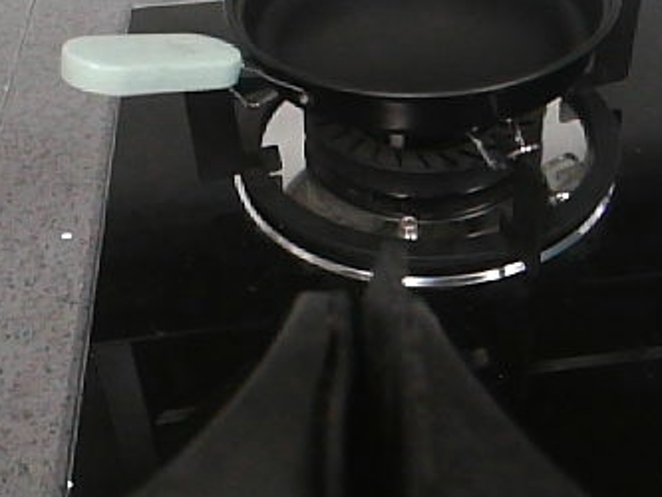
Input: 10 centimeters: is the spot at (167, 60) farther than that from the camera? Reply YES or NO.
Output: YES.
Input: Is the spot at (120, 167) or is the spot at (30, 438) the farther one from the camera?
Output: The spot at (120, 167).
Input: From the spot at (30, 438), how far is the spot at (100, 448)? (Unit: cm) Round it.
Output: 3 centimeters.
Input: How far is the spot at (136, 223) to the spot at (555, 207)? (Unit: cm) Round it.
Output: 18 centimeters.
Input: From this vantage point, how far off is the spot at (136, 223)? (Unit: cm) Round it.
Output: 44 centimeters.
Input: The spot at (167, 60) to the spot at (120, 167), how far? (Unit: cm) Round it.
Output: 15 centimeters.
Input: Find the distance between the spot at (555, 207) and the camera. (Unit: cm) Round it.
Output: 41 centimeters.
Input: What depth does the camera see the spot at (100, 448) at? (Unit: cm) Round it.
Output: 35 centimeters.
